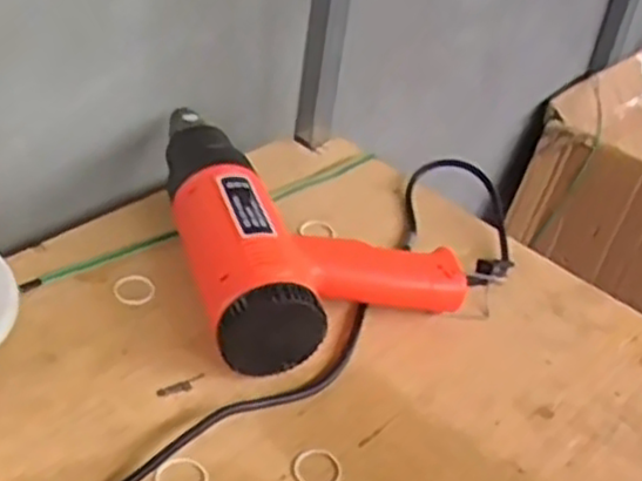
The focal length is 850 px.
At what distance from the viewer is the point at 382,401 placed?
0.557 metres

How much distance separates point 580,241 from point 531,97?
0.849 ft

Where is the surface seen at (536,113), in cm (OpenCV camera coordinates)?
(37.4, -22.0, 148.2)

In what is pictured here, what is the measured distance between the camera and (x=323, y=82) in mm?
769

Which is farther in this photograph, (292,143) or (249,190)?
(292,143)

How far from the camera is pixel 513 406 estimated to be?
0.561m

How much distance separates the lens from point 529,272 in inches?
26.73

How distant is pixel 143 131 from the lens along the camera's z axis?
75.4 cm

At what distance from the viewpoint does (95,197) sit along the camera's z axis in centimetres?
75.3

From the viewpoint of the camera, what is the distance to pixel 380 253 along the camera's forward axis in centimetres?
60.7

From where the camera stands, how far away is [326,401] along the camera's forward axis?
548 millimetres

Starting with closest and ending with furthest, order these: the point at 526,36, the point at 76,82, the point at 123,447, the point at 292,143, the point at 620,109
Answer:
1. the point at 123,447
2. the point at 76,82
3. the point at 292,143
4. the point at 526,36
5. the point at 620,109

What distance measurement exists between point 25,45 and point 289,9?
0.272 metres

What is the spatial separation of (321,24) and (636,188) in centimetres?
78.6

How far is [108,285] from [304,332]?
165 mm

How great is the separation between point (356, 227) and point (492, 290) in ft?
0.413

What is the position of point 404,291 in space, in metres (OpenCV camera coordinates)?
(0.059, 0.036, 0.602)

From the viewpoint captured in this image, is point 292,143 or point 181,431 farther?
point 292,143

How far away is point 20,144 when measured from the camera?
66.6 centimetres

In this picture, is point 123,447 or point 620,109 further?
point 620,109

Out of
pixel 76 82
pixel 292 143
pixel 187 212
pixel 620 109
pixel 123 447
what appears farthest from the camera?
pixel 620 109

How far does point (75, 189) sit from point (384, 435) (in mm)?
363

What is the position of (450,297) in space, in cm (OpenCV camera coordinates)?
(9.2, 4.1, 60.7)
